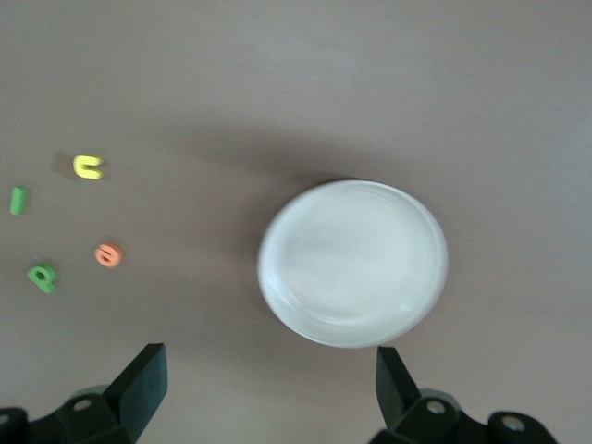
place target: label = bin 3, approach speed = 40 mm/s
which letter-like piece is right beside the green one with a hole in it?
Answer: The orange piece is next to it, on its right.
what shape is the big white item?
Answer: round
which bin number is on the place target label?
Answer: bin 3
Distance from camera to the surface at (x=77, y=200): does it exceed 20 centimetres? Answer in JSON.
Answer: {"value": true}
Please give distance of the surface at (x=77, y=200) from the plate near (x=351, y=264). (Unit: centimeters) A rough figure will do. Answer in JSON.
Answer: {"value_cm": 31}
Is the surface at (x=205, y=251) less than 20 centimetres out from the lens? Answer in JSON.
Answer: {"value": false}
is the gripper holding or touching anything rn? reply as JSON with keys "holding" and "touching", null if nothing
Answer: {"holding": null, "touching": null}
